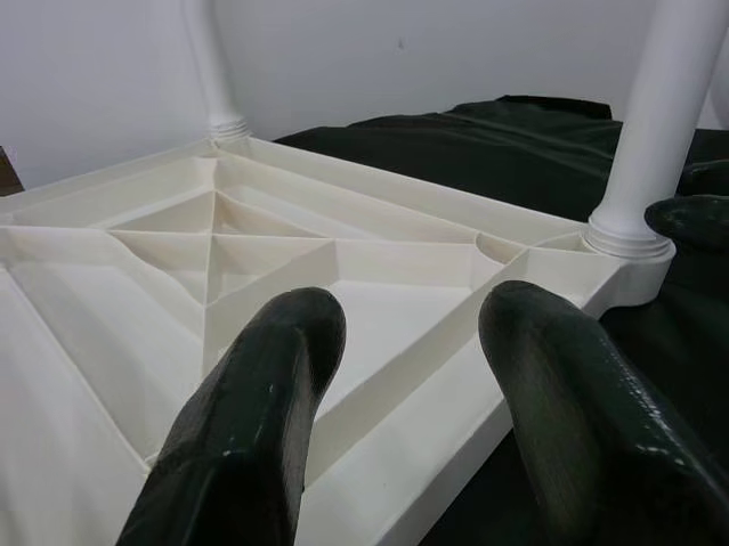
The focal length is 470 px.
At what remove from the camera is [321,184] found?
0.412 m

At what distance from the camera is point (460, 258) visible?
0.286 m

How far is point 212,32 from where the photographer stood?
531 mm

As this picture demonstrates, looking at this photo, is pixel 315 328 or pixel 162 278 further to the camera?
pixel 162 278

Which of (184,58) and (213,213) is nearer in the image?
(213,213)

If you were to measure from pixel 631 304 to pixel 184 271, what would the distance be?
0.955ft

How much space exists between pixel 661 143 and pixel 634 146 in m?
0.013

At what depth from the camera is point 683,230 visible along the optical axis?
0.791 feet

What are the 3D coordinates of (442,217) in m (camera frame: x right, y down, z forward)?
(0.058, -0.042, 0.350)

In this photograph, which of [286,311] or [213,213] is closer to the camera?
[286,311]

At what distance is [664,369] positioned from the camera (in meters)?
0.231

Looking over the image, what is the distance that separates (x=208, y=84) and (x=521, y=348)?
0.569 meters

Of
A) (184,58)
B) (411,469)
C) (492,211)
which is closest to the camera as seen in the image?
(411,469)

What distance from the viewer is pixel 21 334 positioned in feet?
0.862

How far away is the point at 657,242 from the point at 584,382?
0.246m

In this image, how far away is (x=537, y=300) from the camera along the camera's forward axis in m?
0.085

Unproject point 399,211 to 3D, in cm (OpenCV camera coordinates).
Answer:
(2.7, -4.6, 35.1)

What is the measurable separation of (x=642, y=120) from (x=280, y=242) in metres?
0.225

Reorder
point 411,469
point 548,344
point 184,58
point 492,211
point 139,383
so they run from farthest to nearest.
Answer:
point 184,58 > point 492,211 > point 139,383 > point 411,469 > point 548,344

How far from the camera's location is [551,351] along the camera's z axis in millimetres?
71

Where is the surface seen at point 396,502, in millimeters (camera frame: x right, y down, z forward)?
(10, 74, 152)

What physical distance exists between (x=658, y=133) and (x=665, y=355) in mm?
117

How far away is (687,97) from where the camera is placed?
23.3 centimetres
